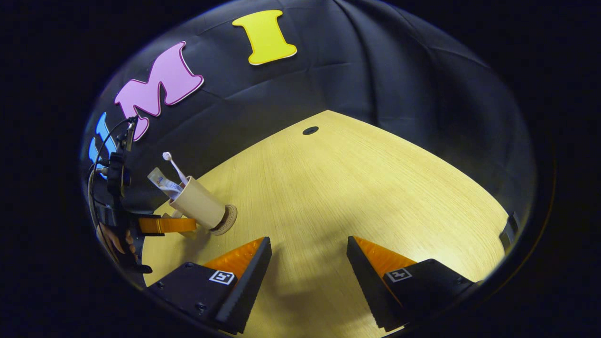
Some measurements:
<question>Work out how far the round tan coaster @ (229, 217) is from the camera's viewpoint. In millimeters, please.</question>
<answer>Approximately 287 millimeters.</answer>
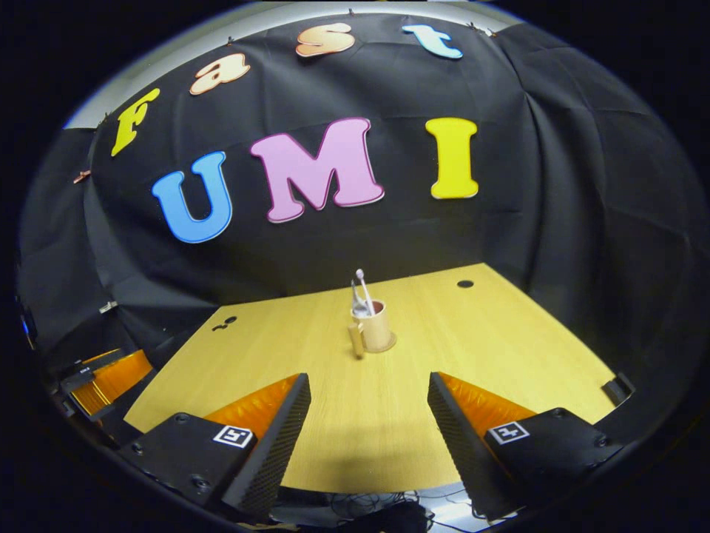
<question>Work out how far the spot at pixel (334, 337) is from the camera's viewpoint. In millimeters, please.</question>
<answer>Approximately 592 millimeters.</answer>
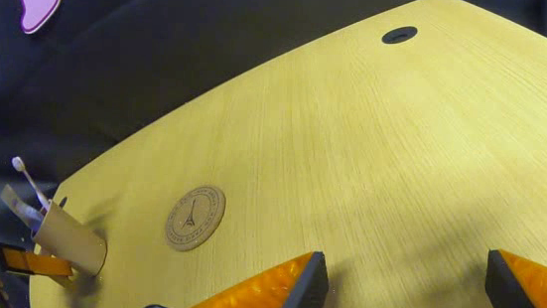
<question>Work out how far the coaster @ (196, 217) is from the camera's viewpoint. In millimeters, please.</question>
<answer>Approximately 334 millimeters.</answer>
